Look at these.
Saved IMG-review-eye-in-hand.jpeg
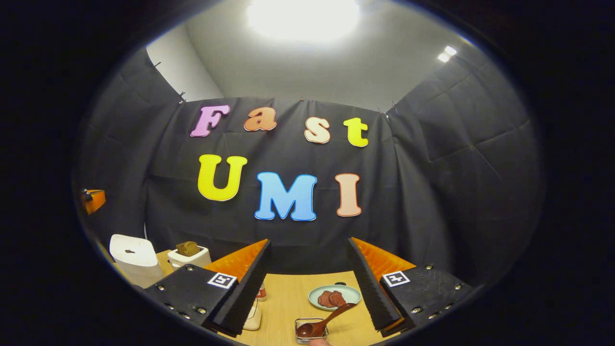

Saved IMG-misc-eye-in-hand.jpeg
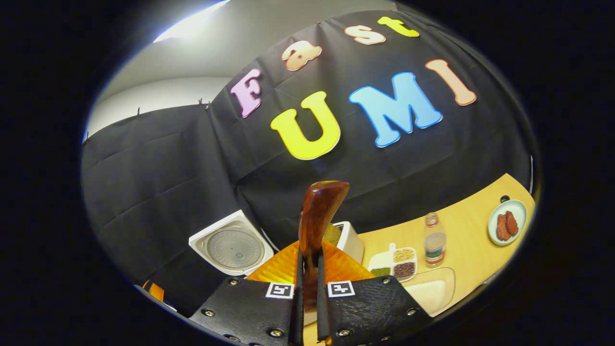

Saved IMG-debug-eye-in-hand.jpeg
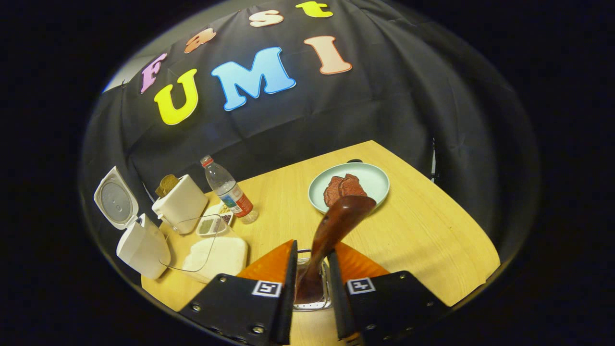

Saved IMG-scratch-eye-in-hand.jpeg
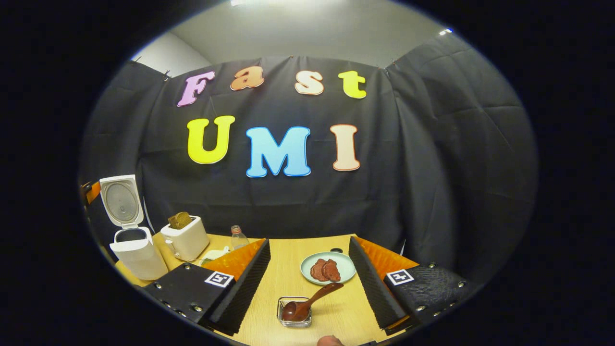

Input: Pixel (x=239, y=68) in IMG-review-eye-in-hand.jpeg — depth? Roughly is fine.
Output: Approx. 82 inches
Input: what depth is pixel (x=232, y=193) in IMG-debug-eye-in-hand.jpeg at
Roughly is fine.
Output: Approx. 14 inches
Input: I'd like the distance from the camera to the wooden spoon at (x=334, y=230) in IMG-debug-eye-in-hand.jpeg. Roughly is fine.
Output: Approx. 3 inches
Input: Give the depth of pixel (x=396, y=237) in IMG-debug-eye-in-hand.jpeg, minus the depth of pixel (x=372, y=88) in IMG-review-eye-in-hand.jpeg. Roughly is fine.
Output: -73 inches
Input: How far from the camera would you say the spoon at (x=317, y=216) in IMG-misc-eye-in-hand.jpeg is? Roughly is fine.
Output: Approx. 4 inches
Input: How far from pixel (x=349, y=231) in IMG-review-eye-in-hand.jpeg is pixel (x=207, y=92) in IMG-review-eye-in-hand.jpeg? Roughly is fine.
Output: Approx. 151 inches
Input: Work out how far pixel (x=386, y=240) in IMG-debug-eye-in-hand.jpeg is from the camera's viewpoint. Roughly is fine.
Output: Approx. 9 inches
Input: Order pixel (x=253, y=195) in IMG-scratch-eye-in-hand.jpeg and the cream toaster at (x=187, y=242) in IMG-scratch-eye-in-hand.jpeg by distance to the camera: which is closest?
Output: The cream toaster at (x=187, y=242) in IMG-scratch-eye-in-hand.jpeg
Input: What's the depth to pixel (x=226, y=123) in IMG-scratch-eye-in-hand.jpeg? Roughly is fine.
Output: Approx. 31 inches
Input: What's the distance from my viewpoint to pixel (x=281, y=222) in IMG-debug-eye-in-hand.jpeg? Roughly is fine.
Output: Approx. 15 inches
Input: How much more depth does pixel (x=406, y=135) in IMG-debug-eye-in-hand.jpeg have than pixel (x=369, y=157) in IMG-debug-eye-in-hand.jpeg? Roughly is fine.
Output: Approx. 6 inches
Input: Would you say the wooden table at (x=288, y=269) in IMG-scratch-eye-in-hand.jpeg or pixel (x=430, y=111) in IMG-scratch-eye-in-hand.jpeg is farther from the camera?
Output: Pixel (x=430, y=111) in IMG-scratch-eye-in-hand.jpeg
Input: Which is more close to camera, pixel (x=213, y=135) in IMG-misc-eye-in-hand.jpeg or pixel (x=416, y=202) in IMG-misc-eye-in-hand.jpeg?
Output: Pixel (x=416, y=202) in IMG-misc-eye-in-hand.jpeg
